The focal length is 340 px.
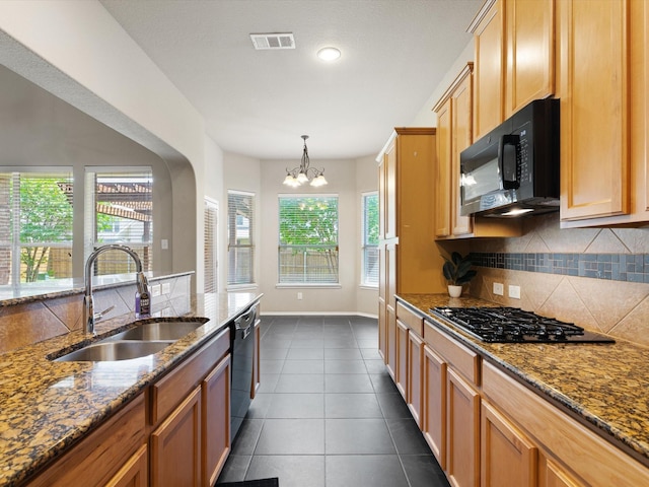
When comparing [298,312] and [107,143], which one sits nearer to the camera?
[107,143]

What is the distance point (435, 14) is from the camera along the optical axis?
2.33 m

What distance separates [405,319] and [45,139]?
493 centimetres

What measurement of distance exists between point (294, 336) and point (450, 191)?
3198 millimetres

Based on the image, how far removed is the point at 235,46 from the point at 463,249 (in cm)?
253

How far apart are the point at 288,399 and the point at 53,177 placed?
4176 millimetres

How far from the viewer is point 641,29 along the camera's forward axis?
37.8 inches

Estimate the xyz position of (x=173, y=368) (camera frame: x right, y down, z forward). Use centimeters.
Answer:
(-57, 47, 126)

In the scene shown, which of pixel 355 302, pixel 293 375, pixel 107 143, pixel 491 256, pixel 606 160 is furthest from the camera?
pixel 355 302

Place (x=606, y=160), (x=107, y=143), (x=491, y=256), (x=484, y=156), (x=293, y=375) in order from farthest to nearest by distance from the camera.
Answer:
1. (x=107, y=143)
2. (x=293, y=375)
3. (x=491, y=256)
4. (x=484, y=156)
5. (x=606, y=160)

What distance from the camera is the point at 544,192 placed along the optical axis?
1328 millimetres

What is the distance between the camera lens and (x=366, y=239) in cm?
602

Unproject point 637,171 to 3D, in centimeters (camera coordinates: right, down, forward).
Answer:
(91, -21, 98)

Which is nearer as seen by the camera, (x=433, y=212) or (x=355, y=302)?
(x=433, y=212)

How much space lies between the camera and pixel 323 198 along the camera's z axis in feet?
20.4

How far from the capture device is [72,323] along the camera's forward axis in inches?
62.9

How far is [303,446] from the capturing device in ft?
7.22

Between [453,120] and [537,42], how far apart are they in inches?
38.2

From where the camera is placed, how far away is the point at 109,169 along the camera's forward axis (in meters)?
4.33

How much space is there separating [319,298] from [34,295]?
5.04 metres

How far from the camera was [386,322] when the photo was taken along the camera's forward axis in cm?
327

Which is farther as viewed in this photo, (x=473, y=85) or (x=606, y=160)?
(x=473, y=85)

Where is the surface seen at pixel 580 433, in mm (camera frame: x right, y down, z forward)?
(635, 472, 832)
